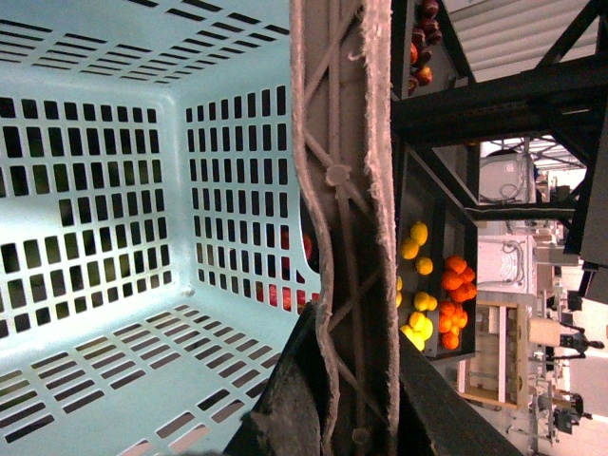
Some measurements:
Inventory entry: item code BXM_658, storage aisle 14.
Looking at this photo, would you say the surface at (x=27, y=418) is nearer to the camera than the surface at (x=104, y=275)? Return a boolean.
True
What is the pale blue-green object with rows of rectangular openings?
It is a plastic basket or crate with slotted sides.
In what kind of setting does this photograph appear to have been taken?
Indoors, near a produce display
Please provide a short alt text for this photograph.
A wide-angle view shows a pale, slotted plastic basket beside a display of colourful produce.
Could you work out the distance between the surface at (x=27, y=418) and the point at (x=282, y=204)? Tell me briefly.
Roughly 22 centimetres in a straight line.
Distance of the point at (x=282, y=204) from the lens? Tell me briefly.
30 centimetres from the camera.
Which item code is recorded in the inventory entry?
BXM_658
